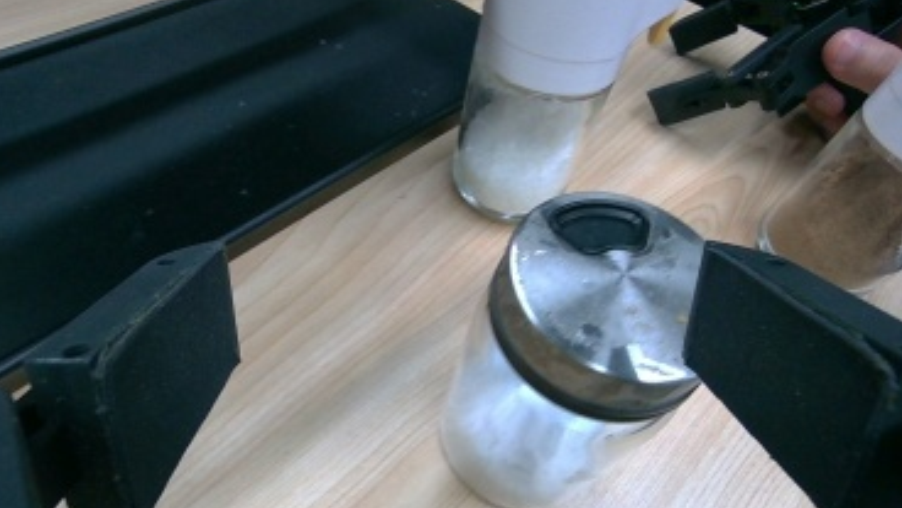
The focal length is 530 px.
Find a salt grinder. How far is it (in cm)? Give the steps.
Position in the image: (545, 87)
Edges: (481, 24), (603, 102)
Size in pixels = √((603 − 481)² + (102 − 24)²) = 145 px
Real size ≈ 5.9 cm
Distance = focal length × real size / size in pixels = 530 × 5.9 / 145 = 21.6 cm
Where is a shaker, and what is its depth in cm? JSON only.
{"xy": [579, 352], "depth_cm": 11.0}
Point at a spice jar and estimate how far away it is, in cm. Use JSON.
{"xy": [866, 187], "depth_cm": 22.0}
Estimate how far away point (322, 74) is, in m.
0.31
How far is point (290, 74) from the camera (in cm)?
31.1
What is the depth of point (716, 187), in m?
0.31
